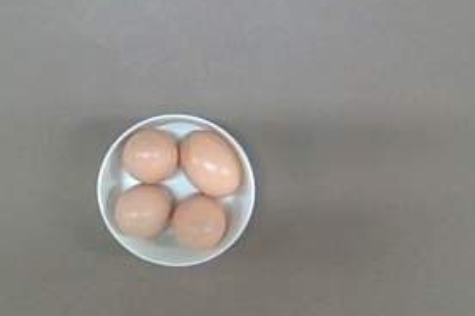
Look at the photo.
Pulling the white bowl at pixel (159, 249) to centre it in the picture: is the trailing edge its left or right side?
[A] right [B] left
B
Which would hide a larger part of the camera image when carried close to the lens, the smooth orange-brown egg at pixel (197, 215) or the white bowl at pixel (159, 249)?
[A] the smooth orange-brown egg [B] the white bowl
B
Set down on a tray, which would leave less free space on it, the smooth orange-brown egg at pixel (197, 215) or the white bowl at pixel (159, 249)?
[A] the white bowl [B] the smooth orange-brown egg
A
